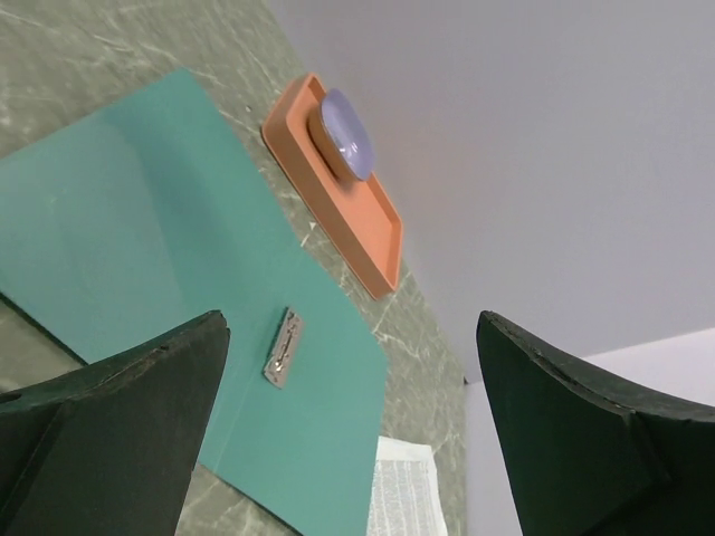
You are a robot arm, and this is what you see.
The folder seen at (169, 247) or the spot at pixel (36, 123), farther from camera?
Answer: The folder seen at (169, 247).
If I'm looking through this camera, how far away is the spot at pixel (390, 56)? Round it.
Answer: 0.78 meters.
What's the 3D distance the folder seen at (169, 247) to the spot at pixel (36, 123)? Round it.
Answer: 0.13 meters.
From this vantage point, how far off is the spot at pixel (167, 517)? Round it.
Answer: 0.11 meters.
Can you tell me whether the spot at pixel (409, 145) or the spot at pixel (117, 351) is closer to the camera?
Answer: The spot at pixel (117, 351).
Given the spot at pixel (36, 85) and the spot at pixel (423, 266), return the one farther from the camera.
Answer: The spot at pixel (423, 266).
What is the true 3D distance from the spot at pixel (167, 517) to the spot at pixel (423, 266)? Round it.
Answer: 0.90 meters.
